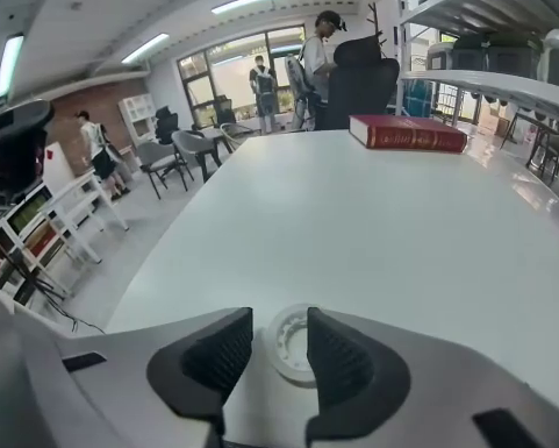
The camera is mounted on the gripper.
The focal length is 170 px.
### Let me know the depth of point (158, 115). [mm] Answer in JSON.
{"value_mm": 2720}

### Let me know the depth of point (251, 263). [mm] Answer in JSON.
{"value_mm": 178}

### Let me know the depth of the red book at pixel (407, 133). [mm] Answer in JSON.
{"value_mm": 316}

